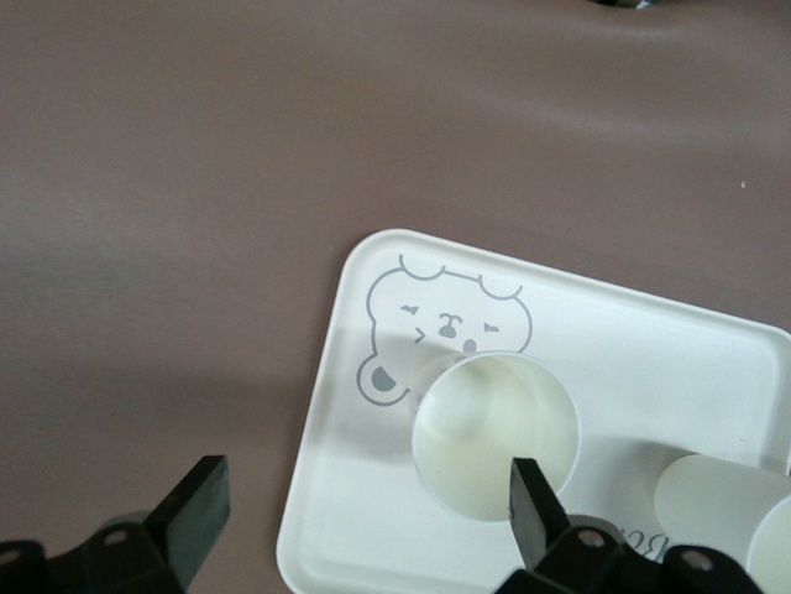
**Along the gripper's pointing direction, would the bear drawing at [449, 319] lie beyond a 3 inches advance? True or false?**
True.

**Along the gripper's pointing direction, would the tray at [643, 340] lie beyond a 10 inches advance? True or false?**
False.

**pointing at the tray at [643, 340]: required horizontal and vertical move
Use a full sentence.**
The offset is 6.5 inches to the right and 1.0 inches up.

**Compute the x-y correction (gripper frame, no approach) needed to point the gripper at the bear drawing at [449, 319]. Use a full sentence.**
Move the gripper 1.6 inches to the right and 1.6 inches up.

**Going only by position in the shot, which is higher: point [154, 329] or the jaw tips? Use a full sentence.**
In the shot, point [154, 329] appears higher than the jaw tips.

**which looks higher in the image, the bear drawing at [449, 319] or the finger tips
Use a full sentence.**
The bear drawing at [449, 319] is higher in the image.

